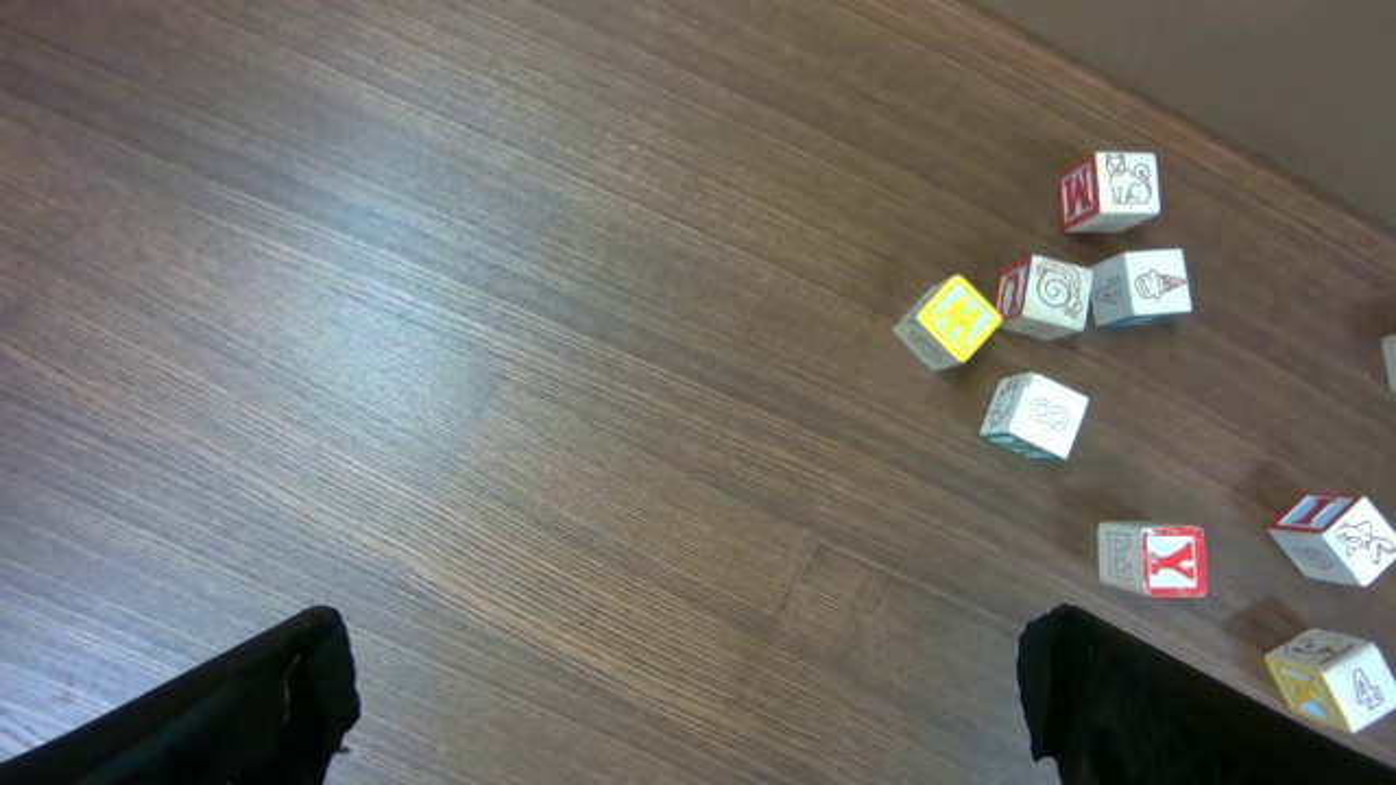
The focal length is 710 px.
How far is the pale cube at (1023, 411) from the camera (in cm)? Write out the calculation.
True span ≈ 3.9 cm
Endpoints: (993, 398), (1076, 435)
Span in the image = sqrt((1076 - 993)^2 + (435 - 398)^2) = 91 px
Depth = focal length * true span / span in the image = 710 * 3.9 / 91 = 30.4 cm
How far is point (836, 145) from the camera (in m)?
0.351
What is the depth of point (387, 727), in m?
0.305
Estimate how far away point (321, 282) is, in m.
0.324
